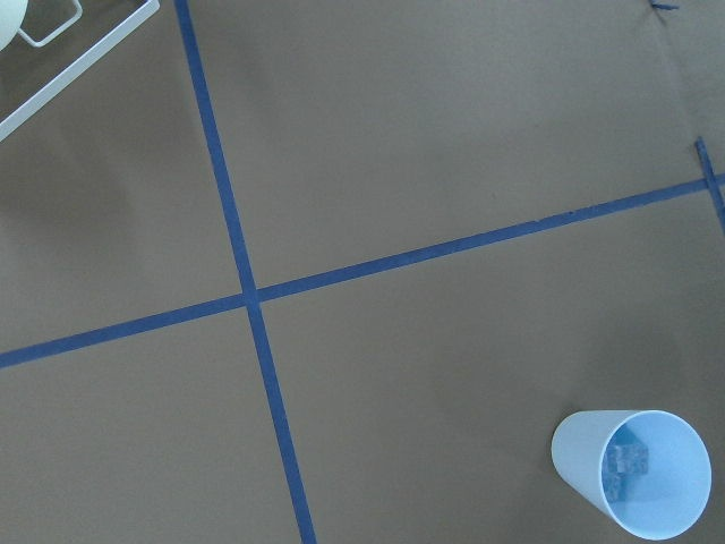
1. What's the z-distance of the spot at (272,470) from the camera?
The camera is separated from the spot at (272,470) by 14.9 inches.
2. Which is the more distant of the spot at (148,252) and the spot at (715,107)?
Between the spot at (148,252) and the spot at (715,107), the one lying at greater depth is the spot at (715,107).
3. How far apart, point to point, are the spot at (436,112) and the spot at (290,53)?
The distance of the spot at (436,112) from the spot at (290,53) is about 5.1 inches.
